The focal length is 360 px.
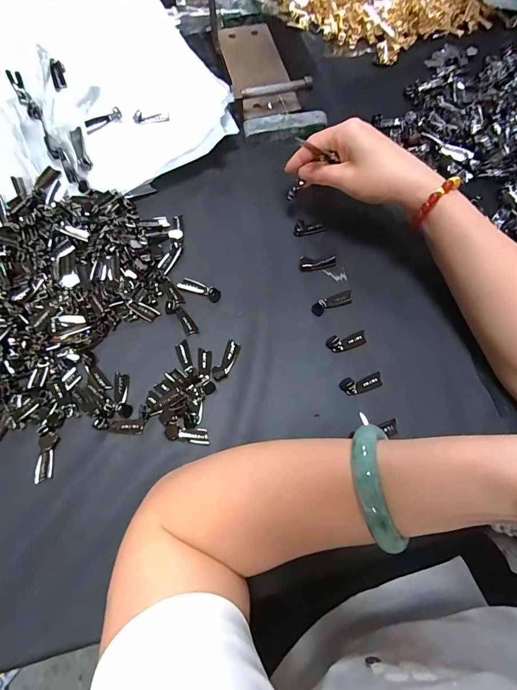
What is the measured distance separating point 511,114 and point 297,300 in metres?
0.314

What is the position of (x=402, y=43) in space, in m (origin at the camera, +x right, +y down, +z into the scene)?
(0.191, -0.399, 0.473)

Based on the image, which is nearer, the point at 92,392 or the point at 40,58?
the point at 92,392

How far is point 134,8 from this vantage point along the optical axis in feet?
1.314

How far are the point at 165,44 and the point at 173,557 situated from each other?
49.2 cm

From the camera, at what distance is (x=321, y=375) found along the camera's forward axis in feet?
1.058

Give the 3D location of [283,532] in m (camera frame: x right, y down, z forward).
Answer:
(0.014, 0.104, 0.197)

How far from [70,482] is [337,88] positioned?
52.6 centimetres

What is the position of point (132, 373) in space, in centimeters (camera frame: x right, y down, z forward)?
(-11.3, 2.5, 32.0)

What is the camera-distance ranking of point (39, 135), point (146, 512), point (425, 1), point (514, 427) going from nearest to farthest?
point (146, 512) → point (514, 427) → point (39, 135) → point (425, 1)

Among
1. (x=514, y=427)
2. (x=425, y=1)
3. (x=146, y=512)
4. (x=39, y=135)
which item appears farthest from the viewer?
(x=425, y=1)

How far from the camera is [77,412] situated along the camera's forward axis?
30.6cm

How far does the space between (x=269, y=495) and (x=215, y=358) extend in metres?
0.153

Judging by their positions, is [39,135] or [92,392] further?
[39,135]

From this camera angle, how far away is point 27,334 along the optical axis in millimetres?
319

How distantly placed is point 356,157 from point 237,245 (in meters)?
0.136

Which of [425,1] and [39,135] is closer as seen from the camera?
[39,135]

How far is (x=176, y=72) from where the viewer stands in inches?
15.20

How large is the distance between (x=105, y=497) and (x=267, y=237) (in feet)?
0.925

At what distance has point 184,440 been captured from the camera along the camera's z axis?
11.84 inches

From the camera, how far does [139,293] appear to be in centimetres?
33.8

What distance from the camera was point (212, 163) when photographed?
397 mm

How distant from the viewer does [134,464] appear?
293 mm
